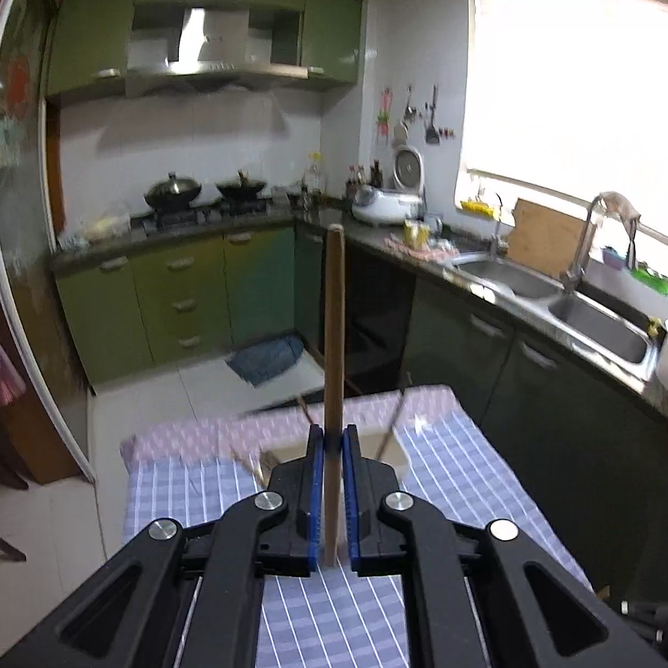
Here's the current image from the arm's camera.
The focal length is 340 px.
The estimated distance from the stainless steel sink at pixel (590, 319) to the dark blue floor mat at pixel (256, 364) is 66 inches.
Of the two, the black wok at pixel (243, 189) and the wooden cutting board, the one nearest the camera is the wooden cutting board.
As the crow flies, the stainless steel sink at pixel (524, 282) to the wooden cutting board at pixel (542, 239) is 10 inches.
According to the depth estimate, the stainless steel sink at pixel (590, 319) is 35 inches from the camera.
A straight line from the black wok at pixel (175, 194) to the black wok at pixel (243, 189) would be 15 inches long.
